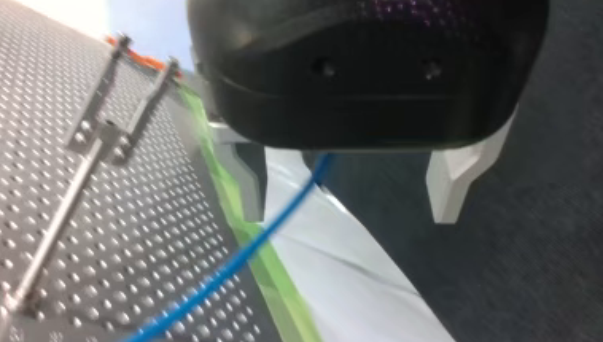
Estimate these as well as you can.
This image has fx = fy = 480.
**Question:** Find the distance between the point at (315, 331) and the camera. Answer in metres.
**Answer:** ~0.435 metres

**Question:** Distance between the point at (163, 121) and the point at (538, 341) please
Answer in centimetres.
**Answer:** ~55.9 centimetres

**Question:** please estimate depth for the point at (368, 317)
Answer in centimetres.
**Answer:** ~52.8 centimetres

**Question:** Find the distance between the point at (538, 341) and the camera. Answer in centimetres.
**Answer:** ~56.9 centimetres

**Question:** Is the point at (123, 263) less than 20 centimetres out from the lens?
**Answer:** no

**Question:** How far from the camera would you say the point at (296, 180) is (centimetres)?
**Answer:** ~86.8 centimetres

